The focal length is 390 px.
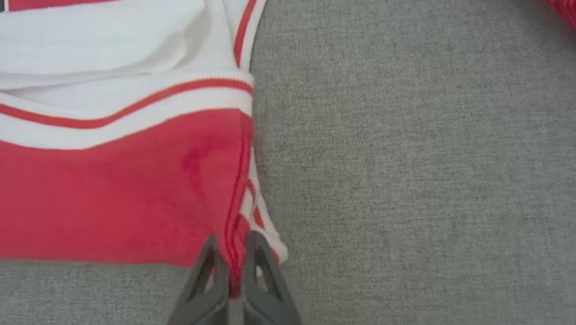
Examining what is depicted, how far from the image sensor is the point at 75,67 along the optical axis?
0.442 feet

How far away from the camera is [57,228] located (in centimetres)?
13.2

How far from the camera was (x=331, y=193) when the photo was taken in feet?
0.469

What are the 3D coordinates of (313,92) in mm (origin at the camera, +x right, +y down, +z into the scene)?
(10, -27, 158)

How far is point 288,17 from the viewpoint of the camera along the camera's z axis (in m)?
0.174

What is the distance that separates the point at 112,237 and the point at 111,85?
5.5 cm

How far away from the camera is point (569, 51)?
0.162 meters

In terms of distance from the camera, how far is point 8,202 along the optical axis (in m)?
0.134

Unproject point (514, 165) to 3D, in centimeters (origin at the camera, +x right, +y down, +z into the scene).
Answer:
(8.0, 0.1, 14.5)

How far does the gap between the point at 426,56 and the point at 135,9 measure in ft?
0.372

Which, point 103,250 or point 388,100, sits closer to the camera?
point 103,250

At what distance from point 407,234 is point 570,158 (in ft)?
0.212

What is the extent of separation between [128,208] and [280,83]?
0.252 feet

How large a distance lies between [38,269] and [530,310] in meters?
0.175

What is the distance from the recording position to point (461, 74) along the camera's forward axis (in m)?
0.159

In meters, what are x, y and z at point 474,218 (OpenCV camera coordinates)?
(0.064, 0.020, 0.139)

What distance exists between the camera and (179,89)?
0.431 ft

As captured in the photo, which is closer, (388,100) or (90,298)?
(90,298)

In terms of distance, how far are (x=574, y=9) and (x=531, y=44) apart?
0.076ft

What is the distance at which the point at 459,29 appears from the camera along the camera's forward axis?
16.8 cm

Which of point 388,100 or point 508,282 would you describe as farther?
point 388,100
